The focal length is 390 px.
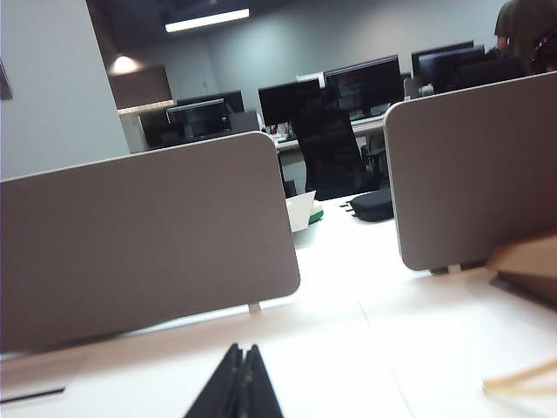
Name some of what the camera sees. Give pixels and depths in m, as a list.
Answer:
- table (347, 349): 0.632 m

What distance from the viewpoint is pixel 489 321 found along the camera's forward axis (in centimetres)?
63.6

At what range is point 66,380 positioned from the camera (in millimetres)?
691

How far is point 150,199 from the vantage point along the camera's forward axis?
2.317 feet

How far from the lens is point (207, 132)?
3.577m

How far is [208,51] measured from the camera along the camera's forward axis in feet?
18.763

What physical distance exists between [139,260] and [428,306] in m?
0.533

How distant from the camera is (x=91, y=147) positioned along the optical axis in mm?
2387

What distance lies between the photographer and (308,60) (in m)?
5.525

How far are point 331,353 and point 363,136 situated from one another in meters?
3.726

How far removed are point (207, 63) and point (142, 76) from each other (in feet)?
3.074

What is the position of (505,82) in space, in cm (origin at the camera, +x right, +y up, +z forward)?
(37.7, 21.4, 67.7)

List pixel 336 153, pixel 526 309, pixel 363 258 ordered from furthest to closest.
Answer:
pixel 336 153 → pixel 363 258 → pixel 526 309

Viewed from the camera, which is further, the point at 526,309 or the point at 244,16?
the point at 244,16

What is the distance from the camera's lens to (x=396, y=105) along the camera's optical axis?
27.05 inches

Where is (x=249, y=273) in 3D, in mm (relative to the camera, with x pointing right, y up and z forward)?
(-66, -128, 763)

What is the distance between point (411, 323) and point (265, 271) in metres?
0.278

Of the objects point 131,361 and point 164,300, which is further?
point 164,300
